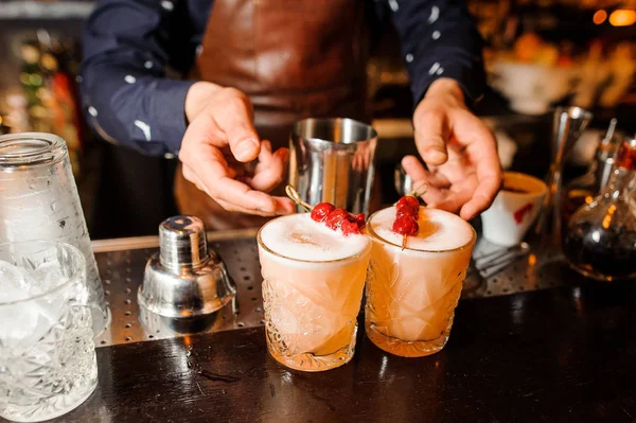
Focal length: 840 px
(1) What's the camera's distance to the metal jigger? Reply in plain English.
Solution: Around 901 millimeters.
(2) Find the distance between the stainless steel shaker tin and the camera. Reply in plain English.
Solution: Maybe 757 millimeters.
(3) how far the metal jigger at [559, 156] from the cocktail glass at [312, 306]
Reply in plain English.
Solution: approx 402 millimeters
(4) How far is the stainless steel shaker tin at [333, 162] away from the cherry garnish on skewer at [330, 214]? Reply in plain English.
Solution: My estimate is 128 millimeters.
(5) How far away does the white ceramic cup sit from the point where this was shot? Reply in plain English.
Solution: Approximately 807 millimeters.
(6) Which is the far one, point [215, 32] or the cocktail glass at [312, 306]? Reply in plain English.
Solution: Point [215, 32] is further.
